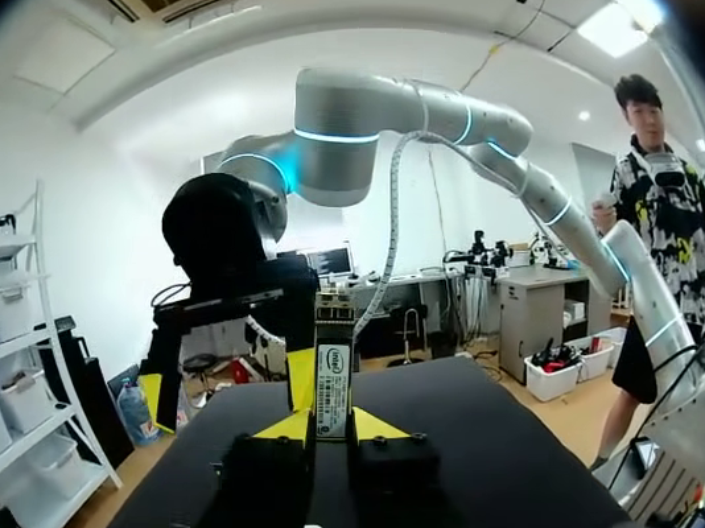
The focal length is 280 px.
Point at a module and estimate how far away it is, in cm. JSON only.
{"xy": [333, 366], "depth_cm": 10.2}
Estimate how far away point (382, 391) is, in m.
0.589
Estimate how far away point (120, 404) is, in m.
1.449
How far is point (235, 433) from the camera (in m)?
0.488
